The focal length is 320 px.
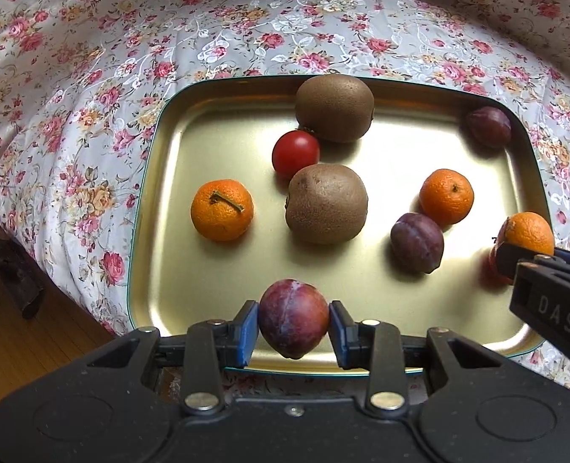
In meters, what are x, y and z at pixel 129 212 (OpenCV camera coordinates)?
(-0.131, -0.017, 0.243)

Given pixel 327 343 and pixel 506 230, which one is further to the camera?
pixel 327 343

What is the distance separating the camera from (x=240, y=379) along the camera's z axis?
0.684 feet

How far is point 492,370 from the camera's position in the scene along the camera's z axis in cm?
6.1

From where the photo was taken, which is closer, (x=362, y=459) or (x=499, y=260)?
(x=362, y=459)

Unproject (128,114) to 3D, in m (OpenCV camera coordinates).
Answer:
(-0.156, -0.116, 0.271)

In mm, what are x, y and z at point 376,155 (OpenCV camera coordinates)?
(73, -61, 240)

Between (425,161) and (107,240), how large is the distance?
27.4cm

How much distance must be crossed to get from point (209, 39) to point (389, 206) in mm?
258

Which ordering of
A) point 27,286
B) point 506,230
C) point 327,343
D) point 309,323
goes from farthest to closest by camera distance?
point 27,286 → point 327,343 → point 506,230 → point 309,323

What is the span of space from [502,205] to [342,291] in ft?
0.52

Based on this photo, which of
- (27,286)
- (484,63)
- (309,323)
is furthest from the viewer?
(27,286)

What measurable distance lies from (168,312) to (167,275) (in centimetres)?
2.8

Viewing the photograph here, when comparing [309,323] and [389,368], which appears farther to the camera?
[309,323]

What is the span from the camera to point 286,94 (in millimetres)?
246

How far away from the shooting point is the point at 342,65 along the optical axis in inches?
10.62

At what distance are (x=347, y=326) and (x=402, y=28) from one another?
1.083ft

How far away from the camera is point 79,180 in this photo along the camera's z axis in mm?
256

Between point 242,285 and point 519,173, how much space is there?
25.4 cm

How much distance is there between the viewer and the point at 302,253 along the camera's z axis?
0.737 ft

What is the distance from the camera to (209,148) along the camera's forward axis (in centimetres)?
24.9

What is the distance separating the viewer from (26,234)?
25.8cm

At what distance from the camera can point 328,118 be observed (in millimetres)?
211
